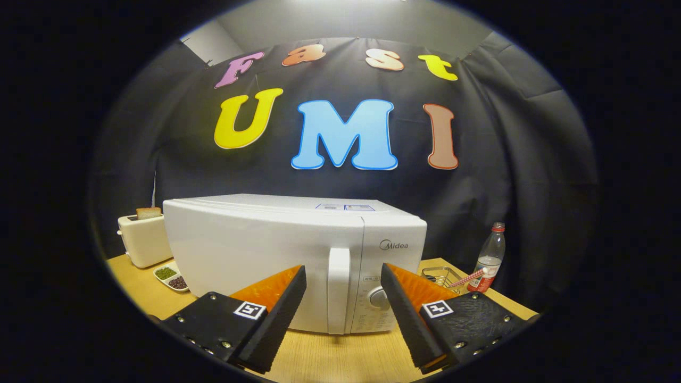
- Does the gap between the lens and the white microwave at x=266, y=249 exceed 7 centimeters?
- Yep.
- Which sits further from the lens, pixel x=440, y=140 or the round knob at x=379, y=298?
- Pixel x=440, y=140.
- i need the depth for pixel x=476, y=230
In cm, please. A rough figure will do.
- 54 centimeters.
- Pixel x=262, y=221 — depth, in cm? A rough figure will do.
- 17 centimeters.
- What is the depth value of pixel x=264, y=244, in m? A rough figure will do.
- 0.17 meters.
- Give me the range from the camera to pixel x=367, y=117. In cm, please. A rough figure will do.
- 52 centimeters.
